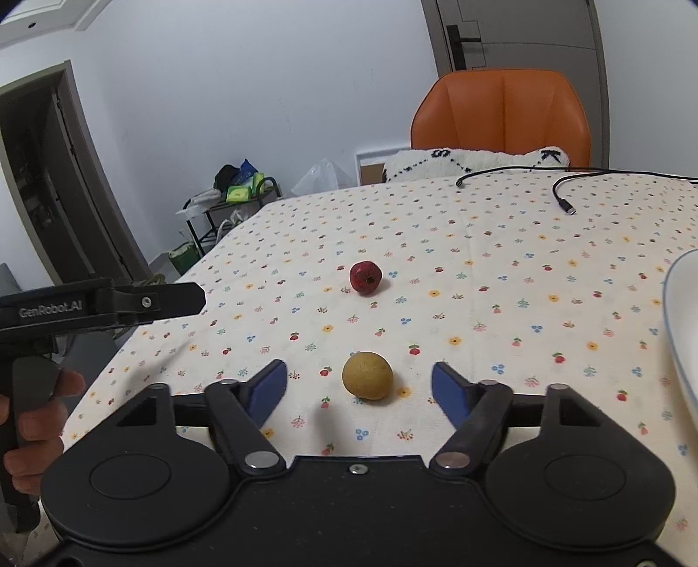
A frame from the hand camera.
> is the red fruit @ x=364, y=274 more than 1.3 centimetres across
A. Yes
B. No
A. Yes
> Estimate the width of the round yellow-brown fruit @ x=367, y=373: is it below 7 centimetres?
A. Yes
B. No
A. Yes
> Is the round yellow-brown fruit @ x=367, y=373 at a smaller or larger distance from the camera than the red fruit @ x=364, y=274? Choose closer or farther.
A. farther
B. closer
B. closer
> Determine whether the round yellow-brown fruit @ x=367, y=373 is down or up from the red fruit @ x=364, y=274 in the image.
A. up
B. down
B. down
